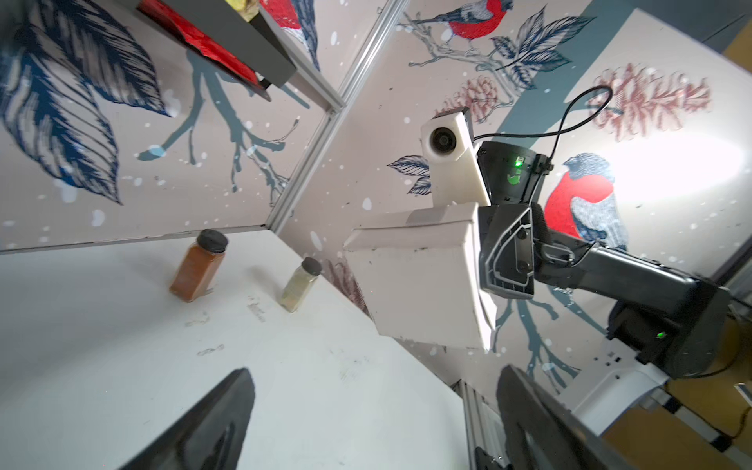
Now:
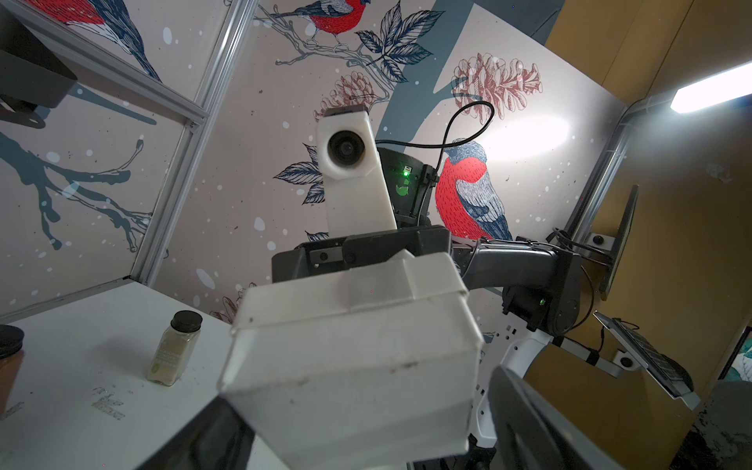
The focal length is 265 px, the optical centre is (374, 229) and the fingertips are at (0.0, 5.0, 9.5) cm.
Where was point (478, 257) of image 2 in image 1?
[592, 255]
